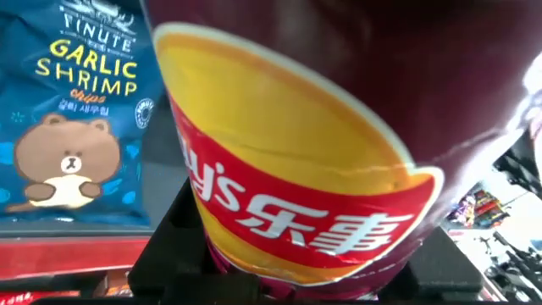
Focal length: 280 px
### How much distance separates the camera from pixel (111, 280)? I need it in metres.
0.484 m

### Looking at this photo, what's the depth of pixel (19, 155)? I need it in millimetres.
236 mm

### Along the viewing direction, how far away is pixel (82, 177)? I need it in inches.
10.4 in

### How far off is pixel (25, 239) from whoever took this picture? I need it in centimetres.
26.2 cm

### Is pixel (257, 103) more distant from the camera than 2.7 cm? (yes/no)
Yes

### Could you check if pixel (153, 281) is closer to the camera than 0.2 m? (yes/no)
Yes

